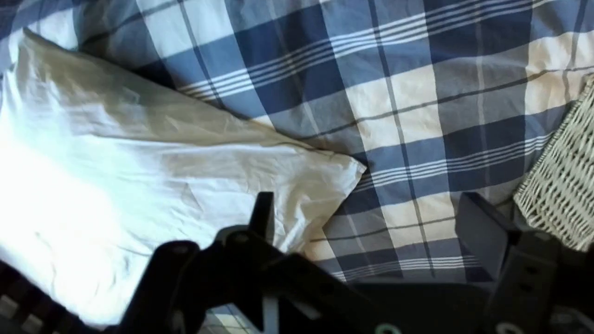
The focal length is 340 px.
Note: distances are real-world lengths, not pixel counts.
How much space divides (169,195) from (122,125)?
6.20 inches

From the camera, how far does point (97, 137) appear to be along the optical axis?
1.981 ft

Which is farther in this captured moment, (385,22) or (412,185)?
(412,185)

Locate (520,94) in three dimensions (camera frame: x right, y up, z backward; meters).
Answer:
(0.405, 0.136, -0.627)

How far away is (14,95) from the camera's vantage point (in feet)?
1.899

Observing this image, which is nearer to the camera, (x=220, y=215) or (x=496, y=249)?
(x=496, y=249)

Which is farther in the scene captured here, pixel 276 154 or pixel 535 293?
pixel 276 154

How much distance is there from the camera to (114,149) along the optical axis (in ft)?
2.018

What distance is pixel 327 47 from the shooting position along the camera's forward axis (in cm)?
59.0

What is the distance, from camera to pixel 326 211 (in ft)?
2.528

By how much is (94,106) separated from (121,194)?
0.178m

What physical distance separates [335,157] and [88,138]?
1.520ft

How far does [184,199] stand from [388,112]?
43.8cm

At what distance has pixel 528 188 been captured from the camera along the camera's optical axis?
736 millimetres

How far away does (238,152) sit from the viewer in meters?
0.662

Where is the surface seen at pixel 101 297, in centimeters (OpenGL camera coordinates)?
(-53.5, -35.0, -91.8)

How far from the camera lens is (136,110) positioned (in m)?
0.610

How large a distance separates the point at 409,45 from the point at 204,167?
432 mm

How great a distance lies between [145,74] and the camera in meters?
0.642

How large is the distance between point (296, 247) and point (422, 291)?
2.350ft

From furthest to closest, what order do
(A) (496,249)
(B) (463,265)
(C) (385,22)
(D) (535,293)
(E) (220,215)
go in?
(B) (463,265) > (E) (220,215) > (C) (385,22) > (A) (496,249) > (D) (535,293)

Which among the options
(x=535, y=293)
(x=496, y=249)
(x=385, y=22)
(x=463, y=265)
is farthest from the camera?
(x=463, y=265)

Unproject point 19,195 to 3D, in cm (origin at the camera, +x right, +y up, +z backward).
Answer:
(-58.4, -5.7, -70.9)
